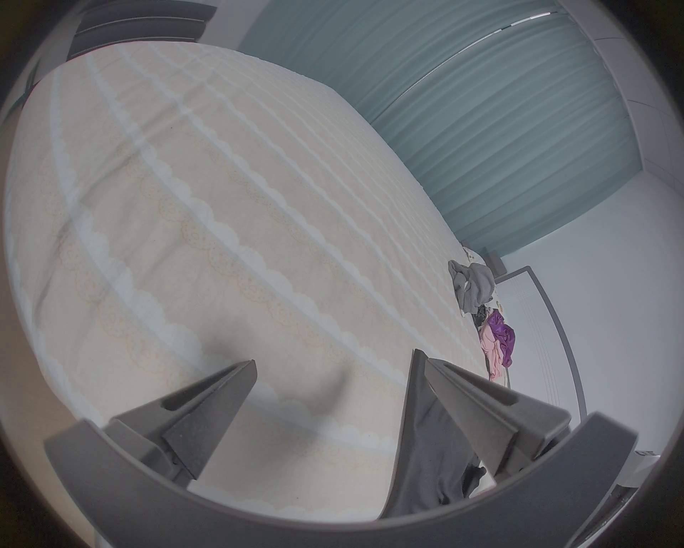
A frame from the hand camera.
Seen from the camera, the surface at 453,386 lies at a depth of 2.6 inches.
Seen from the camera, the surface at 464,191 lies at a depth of 50.4 inches.
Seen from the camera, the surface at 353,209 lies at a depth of 11.0 inches.
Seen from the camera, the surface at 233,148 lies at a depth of 6.4 inches.
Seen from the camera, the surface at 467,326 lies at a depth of 19.7 inches.
